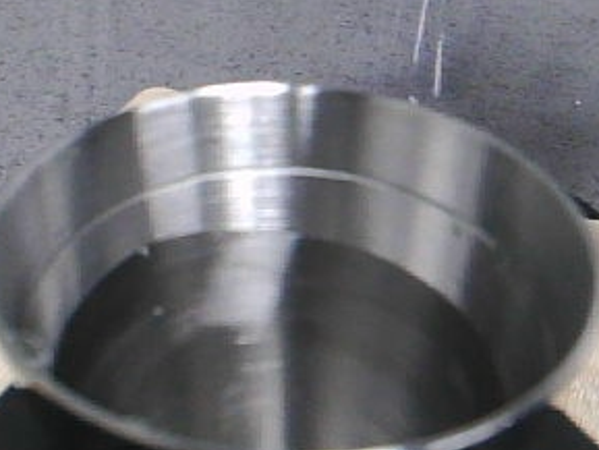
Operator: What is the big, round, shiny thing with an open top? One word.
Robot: Bowl
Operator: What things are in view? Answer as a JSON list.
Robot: ["round metal container", "speckled grey surface", "black gripper parts at the bottom corners"]
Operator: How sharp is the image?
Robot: The image is somewhat soft and grainy, with little fine detail.
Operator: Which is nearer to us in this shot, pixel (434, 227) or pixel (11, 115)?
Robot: Pixel (434, 227).
